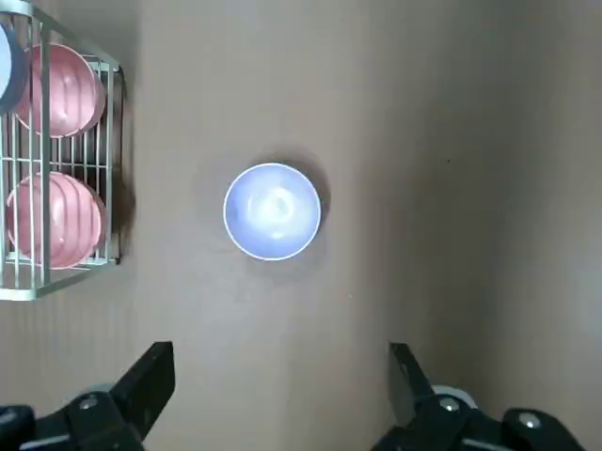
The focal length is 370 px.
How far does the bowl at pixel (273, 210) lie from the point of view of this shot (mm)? 550 millimeters
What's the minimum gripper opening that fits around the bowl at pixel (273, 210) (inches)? 5.4 inches
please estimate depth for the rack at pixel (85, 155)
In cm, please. 54.5 centimeters
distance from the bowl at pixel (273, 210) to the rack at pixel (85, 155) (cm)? 29.5 centimeters
